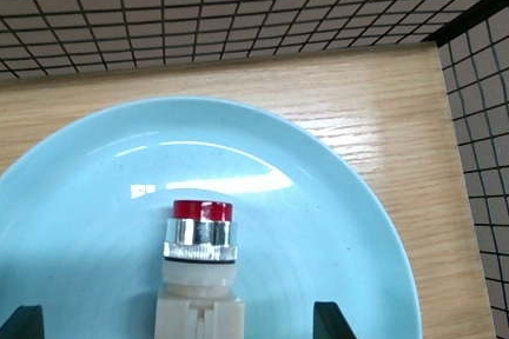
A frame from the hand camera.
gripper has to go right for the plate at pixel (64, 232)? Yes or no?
no

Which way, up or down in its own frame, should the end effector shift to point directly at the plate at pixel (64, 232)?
Go up.

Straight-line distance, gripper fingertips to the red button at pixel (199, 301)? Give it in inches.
About 0.3 in straight-line.

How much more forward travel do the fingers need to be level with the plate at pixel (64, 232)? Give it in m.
0.025 m.

